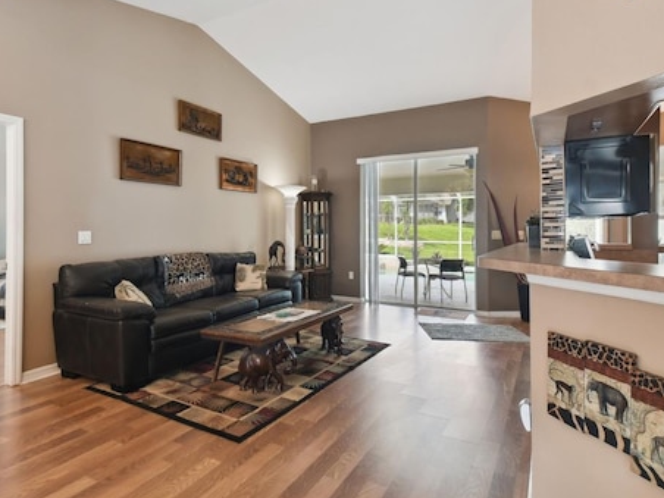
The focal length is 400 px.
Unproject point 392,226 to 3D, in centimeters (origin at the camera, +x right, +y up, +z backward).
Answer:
(98, 38, -667)

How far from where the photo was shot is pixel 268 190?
6.08 m

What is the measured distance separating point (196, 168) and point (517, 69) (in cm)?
423

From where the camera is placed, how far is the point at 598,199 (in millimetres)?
2124

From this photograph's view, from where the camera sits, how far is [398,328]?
5.10m

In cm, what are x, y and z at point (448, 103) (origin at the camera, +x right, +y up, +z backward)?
(175, 223, -608)

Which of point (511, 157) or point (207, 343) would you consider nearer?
point (207, 343)

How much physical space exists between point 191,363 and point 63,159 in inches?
84.9

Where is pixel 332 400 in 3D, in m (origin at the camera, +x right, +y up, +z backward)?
(-0.01, -1.09, -2.97)

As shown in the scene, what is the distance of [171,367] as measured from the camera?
10.7 ft

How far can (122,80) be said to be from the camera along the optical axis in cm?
379

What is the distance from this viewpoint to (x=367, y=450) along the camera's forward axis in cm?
233

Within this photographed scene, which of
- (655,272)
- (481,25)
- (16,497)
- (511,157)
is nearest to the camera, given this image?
(655,272)

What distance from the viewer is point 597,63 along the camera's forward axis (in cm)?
142

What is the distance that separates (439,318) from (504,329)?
86cm

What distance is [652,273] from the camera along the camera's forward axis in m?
1.11

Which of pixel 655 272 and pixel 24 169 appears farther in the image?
pixel 24 169

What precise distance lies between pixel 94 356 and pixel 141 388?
449 mm

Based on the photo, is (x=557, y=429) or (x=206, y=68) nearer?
(x=557, y=429)

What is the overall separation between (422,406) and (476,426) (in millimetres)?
393

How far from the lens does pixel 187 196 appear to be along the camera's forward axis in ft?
15.2

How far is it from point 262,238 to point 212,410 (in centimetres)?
353

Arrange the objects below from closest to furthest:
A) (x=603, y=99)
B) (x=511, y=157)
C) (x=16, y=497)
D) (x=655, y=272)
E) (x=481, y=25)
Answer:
1. (x=655, y=272)
2. (x=603, y=99)
3. (x=16, y=497)
4. (x=481, y=25)
5. (x=511, y=157)
